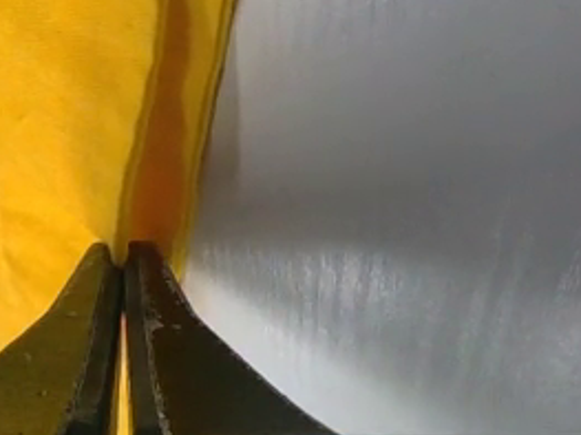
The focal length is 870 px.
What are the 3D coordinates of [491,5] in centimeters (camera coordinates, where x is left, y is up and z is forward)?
(-1.8, 1.9, 8.0)

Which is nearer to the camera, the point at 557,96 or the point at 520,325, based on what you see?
the point at 557,96

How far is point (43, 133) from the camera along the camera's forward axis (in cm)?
13.8

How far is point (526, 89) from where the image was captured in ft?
0.273

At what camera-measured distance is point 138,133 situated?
124 millimetres

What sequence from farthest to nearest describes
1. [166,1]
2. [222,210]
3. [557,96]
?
[222,210]
[166,1]
[557,96]

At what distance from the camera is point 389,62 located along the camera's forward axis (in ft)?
0.297

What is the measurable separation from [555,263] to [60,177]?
83mm

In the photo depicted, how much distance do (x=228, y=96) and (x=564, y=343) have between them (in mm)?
48

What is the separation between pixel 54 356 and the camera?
0.306ft

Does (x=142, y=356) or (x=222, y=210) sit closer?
(x=142, y=356)

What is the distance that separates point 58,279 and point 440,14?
11.1 cm

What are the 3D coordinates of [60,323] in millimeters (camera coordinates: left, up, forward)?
(28, -13, 104)

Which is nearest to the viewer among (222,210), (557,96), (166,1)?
(557,96)

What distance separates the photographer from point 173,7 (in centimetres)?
10.5

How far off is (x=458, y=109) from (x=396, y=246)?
0.081 ft

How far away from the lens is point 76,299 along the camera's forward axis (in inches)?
4.43

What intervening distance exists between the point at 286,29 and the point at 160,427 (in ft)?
0.149

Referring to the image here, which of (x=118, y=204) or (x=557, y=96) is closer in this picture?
(x=557, y=96)

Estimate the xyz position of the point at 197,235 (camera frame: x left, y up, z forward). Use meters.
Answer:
(0.015, -0.003, 0.138)

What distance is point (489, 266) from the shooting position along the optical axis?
101 millimetres

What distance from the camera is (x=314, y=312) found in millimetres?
131

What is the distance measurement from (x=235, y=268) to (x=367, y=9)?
0.060 metres
